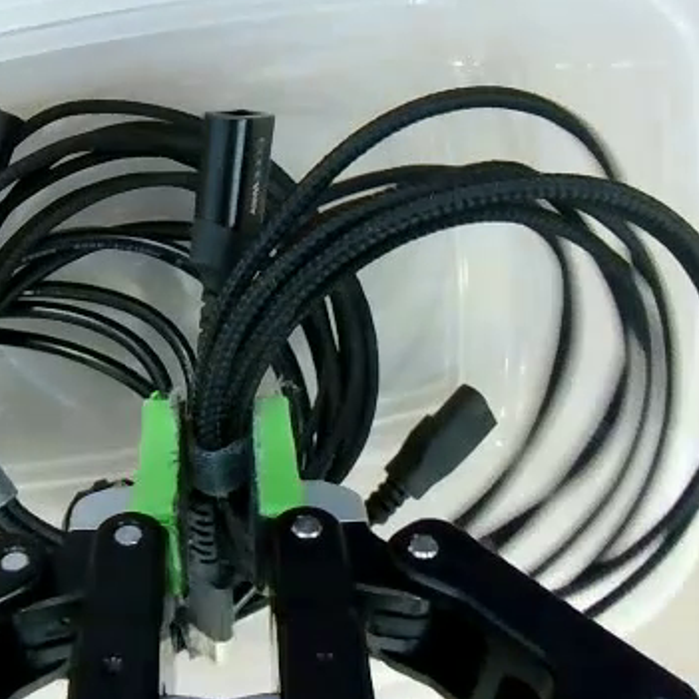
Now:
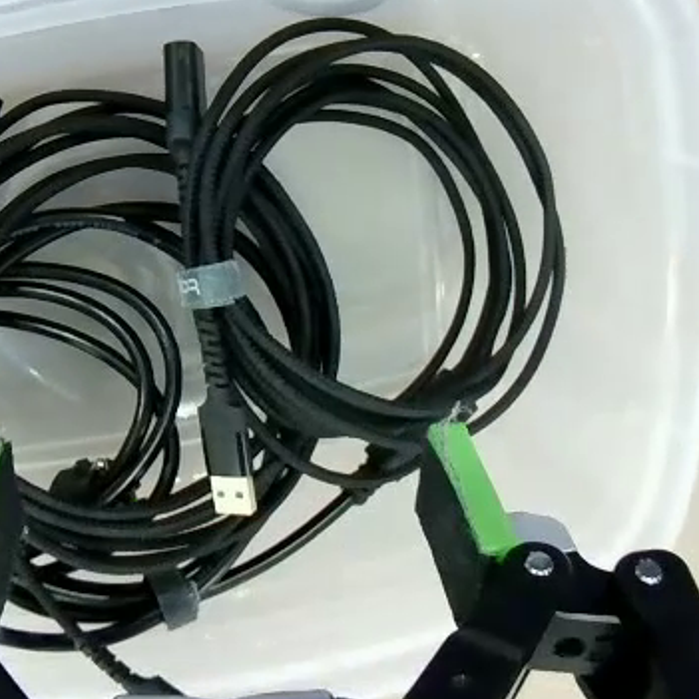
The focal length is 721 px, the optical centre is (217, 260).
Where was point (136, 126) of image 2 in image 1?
[158, 143]
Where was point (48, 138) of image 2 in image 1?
[66, 157]
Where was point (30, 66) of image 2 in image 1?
[45, 78]
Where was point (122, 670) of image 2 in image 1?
hidden
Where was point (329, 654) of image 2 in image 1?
hidden
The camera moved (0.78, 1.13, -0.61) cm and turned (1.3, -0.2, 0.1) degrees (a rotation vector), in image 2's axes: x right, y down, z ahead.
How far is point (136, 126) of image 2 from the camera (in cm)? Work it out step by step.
Match in image 1: (158, 143)
Lens distortion: small
With the camera's turn undone = (158, 143) rotated by (-1.3, 0.2, -0.1) degrees = (161, 160)
Parallax in y = 160 - 126 = 34 px
Pixels from centre = 160 - 260 = -100 px
Depth = (focal length × move down - pixels from centre × move ahead) / parallax = (721 × 1.13 - (-100) × (-0.61)) / 34 = (814.73 - 61) / 34 = 753.73 / 34 = 22.2 cm
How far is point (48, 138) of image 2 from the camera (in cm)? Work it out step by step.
Match in image 1: (66, 157)
Lens distortion: small
With the camera's turn undone = (66, 157) rotated by (-1.3, 0.2, -0.1) degrees = (69, 174)
Parallax in y = 174 - 138 = 36 px
Pixels from centre = 174 - 260 = -86 px
Depth = (focal length × move down - pixels from centre × move ahead) / parallax = (721 × 1.13 - (-86) × (-0.61)) / 36 = (814.73 - 52.46) / 36 = 762.27 / 36 = 21.2 cm
